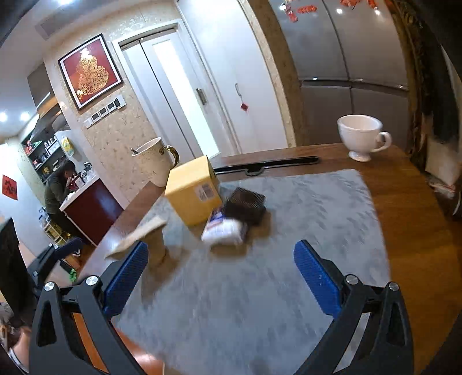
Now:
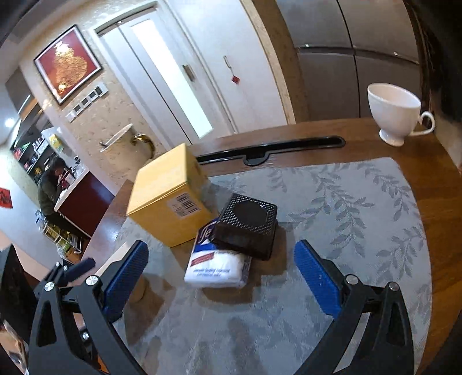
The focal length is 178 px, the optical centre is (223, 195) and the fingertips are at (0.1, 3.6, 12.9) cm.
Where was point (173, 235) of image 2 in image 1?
[192, 215]
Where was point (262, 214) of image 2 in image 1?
[255, 199]
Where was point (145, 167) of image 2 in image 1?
[176, 168]
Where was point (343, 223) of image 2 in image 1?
[310, 209]
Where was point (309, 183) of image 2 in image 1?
[290, 186]
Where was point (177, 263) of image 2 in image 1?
[192, 235]
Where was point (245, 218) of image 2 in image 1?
[244, 200]
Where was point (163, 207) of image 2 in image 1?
[192, 192]
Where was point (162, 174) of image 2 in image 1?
[191, 172]
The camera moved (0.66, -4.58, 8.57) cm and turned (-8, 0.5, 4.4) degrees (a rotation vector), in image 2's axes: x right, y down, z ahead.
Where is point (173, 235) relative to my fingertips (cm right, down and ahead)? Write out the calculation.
Match in image 1: (192, 215)
Lens distortion: small
Corrected for the turn = (192, 215) rotated by (8, -0.5, -4.4) degrees = (191, 192)
Parallax in y = 192 − 235 = -43 px
Pixels from centre = 192 − 195 = -3 px
Depth = (focal length × move down − pixels from centre × move ahead) ÷ parallax = (178 × (-4.58) − (-3) × 8.57) ÷ (-43) = (-815.24 − (-25.71)) ÷ (-43) = -789.53 ÷ (-43) = 18.4 cm
Right of the camera ≈ -5.4 cm
Down from the camera ≈ 4.3 cm
From the fingertips = (right, down, depth) − fingertips = (-5.4, 4.3, 18.4) − (0.1, 3.6, 12.9) = (-5.5, 0.7, 5.5) cm
Between the fingers? no
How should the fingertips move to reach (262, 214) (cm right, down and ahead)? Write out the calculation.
Match in image 1: (255, 199)
Lens distortion: small
Corrected for the turn = (255, 199) rotated by (8, -0.5, -4.4) degrees = (253, 172)
Parallax in y = 172 − 214 = -42 px
Pixels from centre = 172 − 195 = -23 px
Depth = (focal length × move down − pixels from centre × move ahead) ÷ parallax = (178 × (-4.58) − (-23) × 8.57) ÷ (-42) = (-815.24 − (-197.11)) ÷ (-42) = -618.13 ÷ (-42) = 14.7 cm
Right of the camera = (x − centre x) × depth ÷ focal length = (262 − 223) × 14.7 ÷ 178 = 3.2 cm
Down from the camera = (y − centre y) × depth ÷ focal length = (214 − 195) × 14.7 ÷ 178 = 1.6 cm
From the fingertips = (right, down, depth) − fingertips = (3.2, 1.6, 14.7) − (0.1, 3.6, 12.9) = (3.1, -2.0, 1.8) cm
Between the fingers? no
